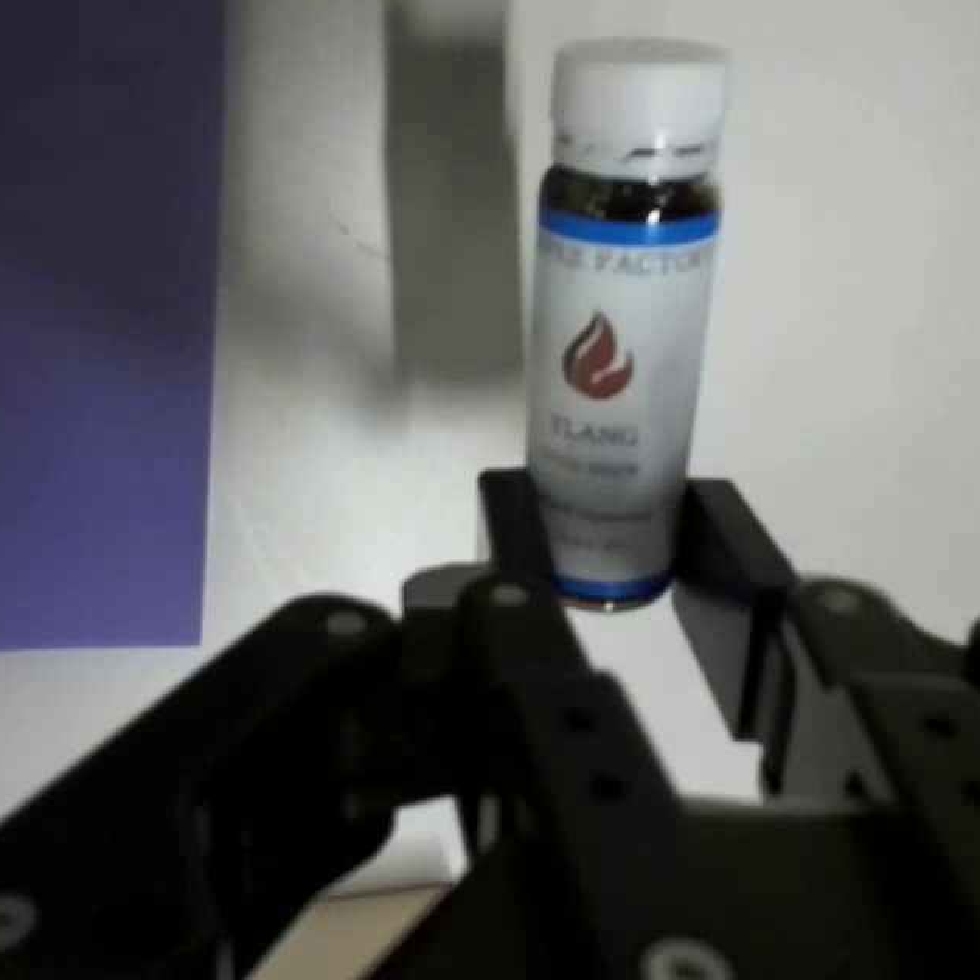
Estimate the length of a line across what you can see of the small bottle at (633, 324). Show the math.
True span ~ 2.2 cm
Opposite edges: (533, 317), (703, 329)
Apparent span = sqrt((703 - 533)**2 + (329 - 317)**2) = 170 px
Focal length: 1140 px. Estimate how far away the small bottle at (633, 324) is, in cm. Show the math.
Depth = focal length * true span / apparent span = 1140 * 2.2 / 170 = 14.8 cm
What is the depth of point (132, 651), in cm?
21.5
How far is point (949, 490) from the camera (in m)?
0.244
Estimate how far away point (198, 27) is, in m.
0.185
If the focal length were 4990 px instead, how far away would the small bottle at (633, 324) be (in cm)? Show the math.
Depth = focal length * true span / apparent span = 4990 * 2.2 / 170 = 64.6 cm
